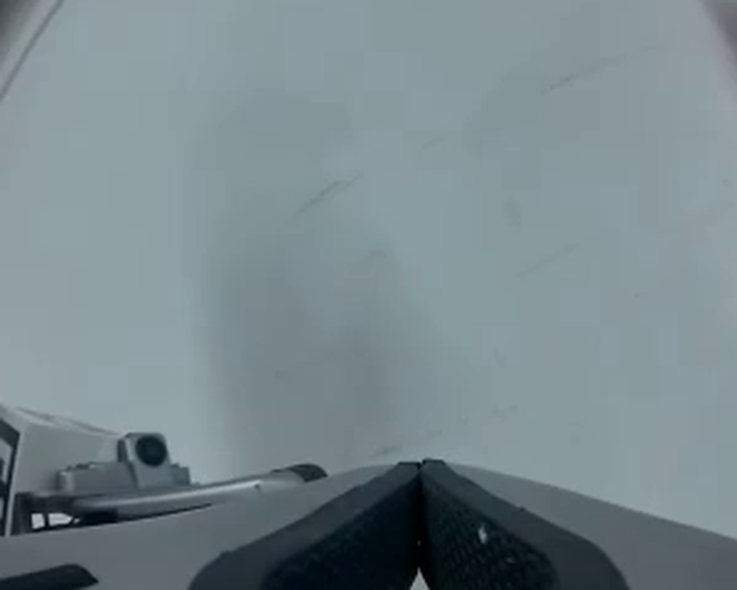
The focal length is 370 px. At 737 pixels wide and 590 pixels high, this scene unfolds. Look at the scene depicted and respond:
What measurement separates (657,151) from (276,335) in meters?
0.455

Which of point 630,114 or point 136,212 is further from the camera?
point 136,212

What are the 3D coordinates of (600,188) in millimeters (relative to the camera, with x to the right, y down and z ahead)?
(218, -101, 303)

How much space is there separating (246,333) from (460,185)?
30.7 centimetres

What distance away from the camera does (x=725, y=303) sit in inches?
10.30

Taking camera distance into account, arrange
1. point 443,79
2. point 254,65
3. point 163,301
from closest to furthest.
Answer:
point 443,79
point 254,65
point 163,301

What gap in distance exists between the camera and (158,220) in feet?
1.659

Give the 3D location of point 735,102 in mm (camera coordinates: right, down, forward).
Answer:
(358, -190, 237)

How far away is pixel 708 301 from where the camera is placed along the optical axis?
269 mm

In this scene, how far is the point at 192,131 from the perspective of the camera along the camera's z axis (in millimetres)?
475

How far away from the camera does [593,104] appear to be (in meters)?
0.297

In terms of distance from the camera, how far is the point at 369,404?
15.86 inches

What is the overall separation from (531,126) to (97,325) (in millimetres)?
719

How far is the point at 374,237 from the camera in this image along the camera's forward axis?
0.386 metres

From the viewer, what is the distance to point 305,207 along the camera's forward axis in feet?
1.359

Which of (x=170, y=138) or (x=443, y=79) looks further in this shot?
(x=170, y=138)

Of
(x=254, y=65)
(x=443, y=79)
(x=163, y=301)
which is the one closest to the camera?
(x=443, y=79)

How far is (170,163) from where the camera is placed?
493 millimetres

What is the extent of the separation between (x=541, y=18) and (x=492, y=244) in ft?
0.823

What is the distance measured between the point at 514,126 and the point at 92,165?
0.692 metres

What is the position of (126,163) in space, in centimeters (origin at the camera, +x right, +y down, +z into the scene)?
(-39.5, -20.7, 53.3)

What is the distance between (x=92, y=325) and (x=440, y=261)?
0.614 metres

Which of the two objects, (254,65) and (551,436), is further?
(254,65)
